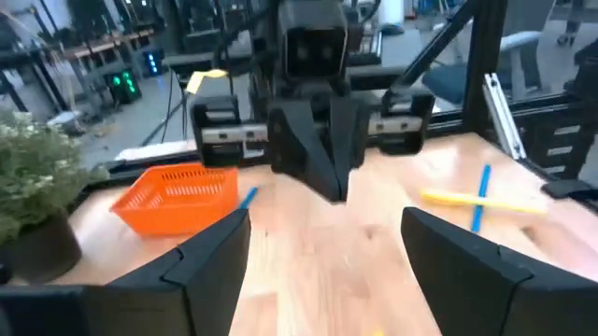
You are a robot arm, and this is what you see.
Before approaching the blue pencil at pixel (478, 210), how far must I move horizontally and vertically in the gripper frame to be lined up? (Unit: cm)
21.0 centimeters to the right / 11.9 centimeters down
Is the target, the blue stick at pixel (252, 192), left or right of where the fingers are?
left
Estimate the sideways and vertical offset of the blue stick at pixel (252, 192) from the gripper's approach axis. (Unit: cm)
8.9 centimeters to the left / 14.2 centimeters down
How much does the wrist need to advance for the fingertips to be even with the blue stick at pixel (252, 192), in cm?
34.6 centimeters
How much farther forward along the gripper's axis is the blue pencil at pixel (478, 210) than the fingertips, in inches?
9.4 inches
